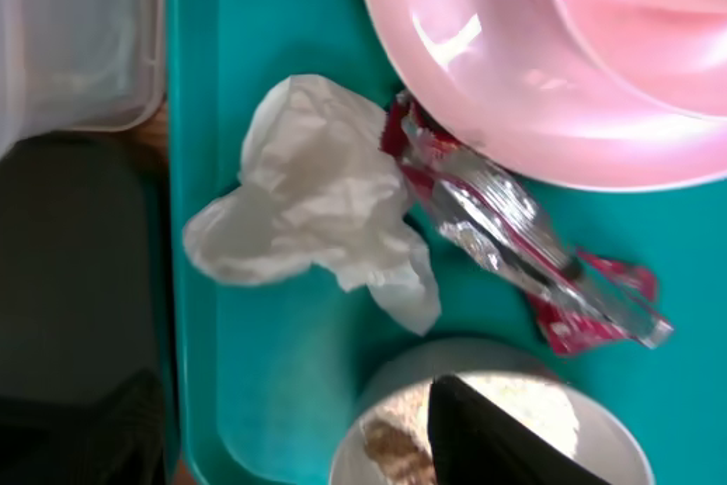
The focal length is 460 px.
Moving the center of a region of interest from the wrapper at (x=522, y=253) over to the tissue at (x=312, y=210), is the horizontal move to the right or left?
left
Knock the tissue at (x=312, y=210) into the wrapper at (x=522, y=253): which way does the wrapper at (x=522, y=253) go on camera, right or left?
right
